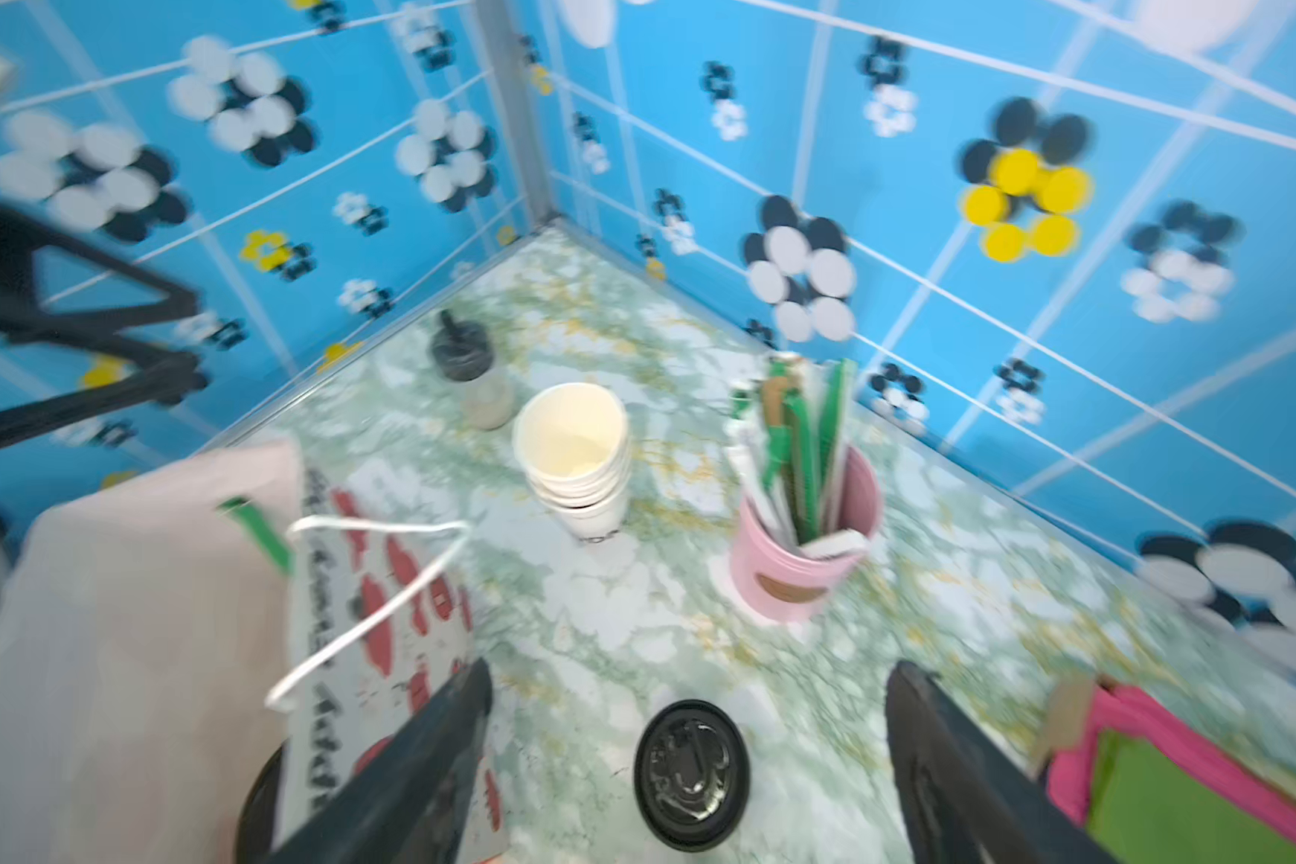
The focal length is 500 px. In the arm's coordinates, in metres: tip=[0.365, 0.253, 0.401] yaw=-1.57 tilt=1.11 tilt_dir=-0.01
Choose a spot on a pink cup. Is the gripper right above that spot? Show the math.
Pink cup: at (786, 583)
Spot straight below the gripper: (669, 772)
Error right in the picture ~ 0.090 m
Error up in the picture ~ 0.112 m
Picture right, in the arm's axes = (cos(yaw), sin(yaw)) = (cos(-1.57), sin(-1.57)) = (0.001, -1.000)
Picture up, in the arm's axes = (-sin(yaw), cos(yaw)) = (1.000, 0.001)
Move = error right * picture right + error up * picture up = 0.090 * (0.001, -1.000) + 0.112 * (1.000, 0.001) = (0.112, -0.090) m
Target = tip + move = (0.365, 0.253) + (0.112, -0.090) = (0.477, 0.163) m
Distance to move = sqrt(0.112**2 + (-0.090)**2) = 0.144 m
Lined up (within 0.02 m)? 0.144 >= 0.02, so no
